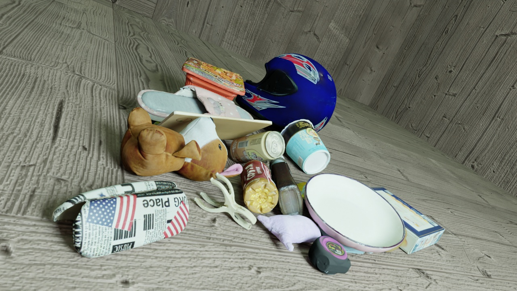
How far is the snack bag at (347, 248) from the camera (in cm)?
71.7
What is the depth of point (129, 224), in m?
0.411
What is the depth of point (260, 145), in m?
0.751
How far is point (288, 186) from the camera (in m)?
0.708
